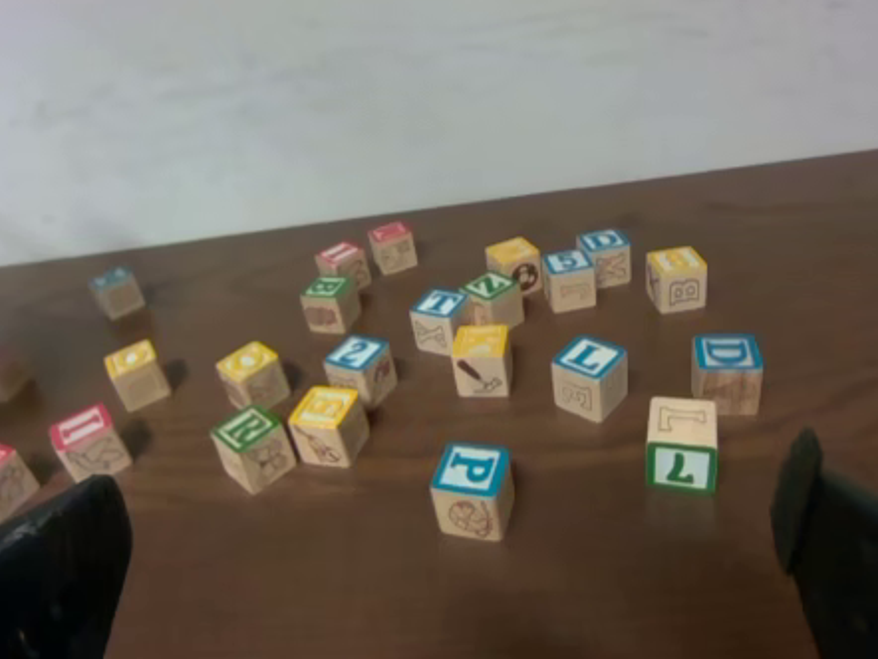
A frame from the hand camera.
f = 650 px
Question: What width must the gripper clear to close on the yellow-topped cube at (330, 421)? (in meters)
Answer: 0.041 meters

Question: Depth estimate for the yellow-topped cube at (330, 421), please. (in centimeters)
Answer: 33.2 centimeters

